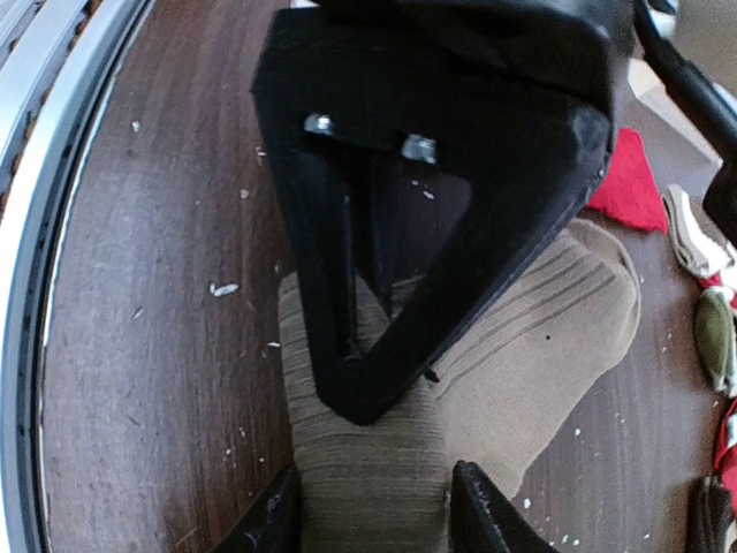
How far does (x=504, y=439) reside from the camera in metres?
0.125

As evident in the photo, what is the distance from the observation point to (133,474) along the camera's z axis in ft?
0.268

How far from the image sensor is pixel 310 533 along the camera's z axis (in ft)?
0.274

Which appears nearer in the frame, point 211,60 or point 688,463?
point 211,60

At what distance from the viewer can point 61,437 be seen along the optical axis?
2.98 inches

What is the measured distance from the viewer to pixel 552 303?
0.469 feet

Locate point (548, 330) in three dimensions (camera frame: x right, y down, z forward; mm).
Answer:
(68, 22, 140)

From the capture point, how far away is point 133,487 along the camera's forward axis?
0.080 meters

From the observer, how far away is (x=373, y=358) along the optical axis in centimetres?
8.0

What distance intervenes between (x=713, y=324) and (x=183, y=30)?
356 millimetres

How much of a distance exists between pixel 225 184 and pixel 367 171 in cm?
5.3

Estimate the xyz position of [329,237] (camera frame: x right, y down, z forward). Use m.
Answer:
(-0.009, -0.008, 0.081)

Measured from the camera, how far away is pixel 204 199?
0.112m

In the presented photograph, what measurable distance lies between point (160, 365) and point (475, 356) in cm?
9.9

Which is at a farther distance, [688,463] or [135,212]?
[688,463]

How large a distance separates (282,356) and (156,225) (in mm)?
54

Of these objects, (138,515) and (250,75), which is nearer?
(138,515)
